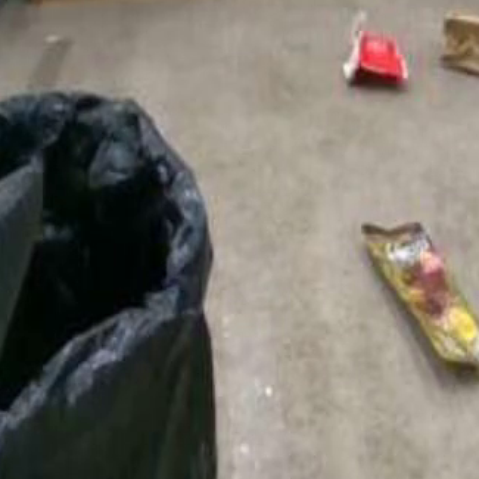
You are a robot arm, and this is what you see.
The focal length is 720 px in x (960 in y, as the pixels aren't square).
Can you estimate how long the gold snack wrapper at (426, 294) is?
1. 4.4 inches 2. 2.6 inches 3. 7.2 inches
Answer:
3
